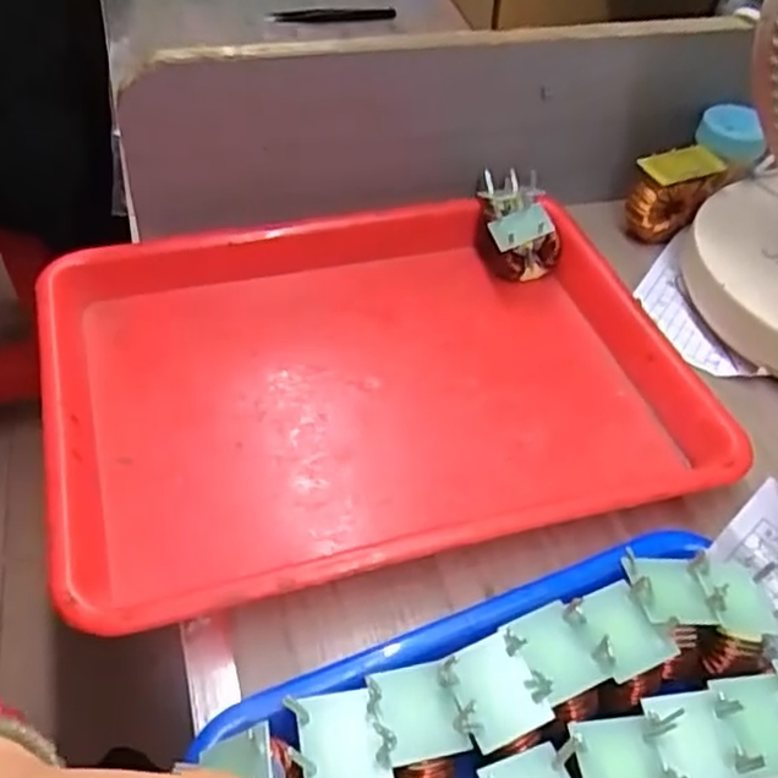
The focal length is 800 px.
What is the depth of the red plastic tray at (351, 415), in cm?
43.3
